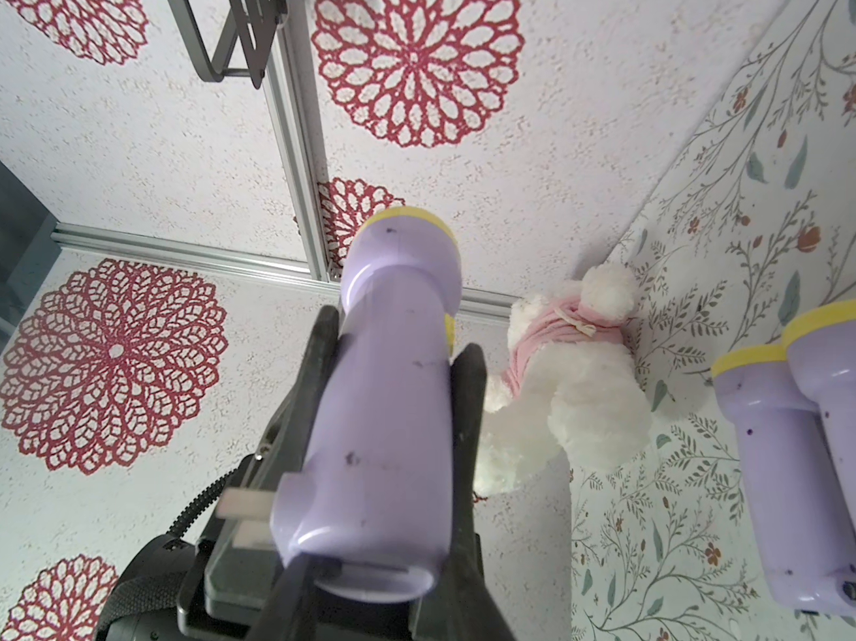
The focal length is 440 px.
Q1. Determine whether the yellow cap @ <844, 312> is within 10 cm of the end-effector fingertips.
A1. no

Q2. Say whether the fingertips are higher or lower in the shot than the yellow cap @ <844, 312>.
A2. lower

